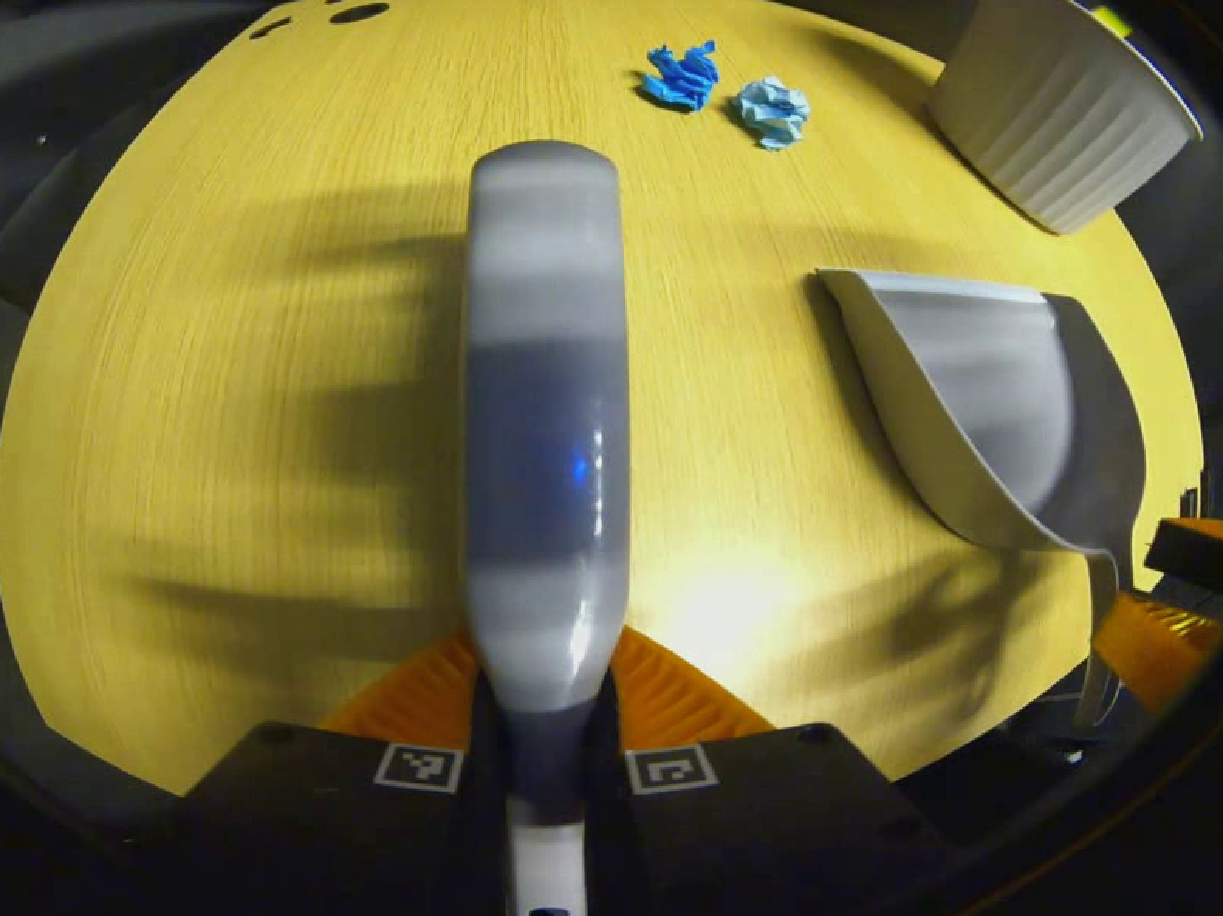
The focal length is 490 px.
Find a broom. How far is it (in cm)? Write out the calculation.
Position in the image: (545, 409)
Edges: (466, 544), (627, 544)
Size in the image = 627 - 466 = 161 px
True size ~ 3.5 cm
Depth = focal length * true size / size in the image = 490 * 3.5 / 161 = 10.7 cm
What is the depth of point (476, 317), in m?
0.108
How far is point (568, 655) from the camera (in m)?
0.094
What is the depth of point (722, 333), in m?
0.181
